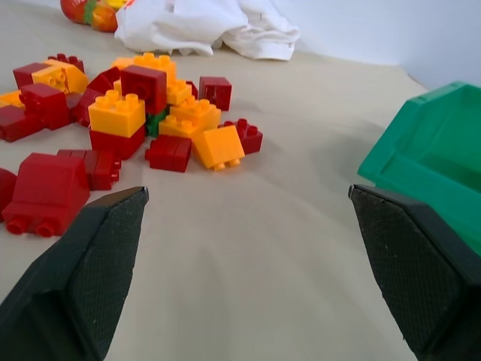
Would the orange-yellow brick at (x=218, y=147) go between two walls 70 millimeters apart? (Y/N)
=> Y
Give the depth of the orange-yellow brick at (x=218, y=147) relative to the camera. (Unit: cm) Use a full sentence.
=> In this image, the depth of the orange-yellow brick at (x=218, y=147) is roughly 23.9 centimeters.
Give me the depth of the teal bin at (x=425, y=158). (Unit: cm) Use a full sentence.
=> In camera coordinates, the teal bin at (x=425, y=158) has a depth of 31.7 centimeters.
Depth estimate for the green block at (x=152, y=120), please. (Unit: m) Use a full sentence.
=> The green block at (x=152, y=120) appears at a camera distance of 0.250 meters.
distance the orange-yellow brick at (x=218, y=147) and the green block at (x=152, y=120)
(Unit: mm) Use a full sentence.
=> A string stretched from the orange-yellow brick at (x=218, y=147) to the green block at (x=152, y=120) would measure 61 millimeters.
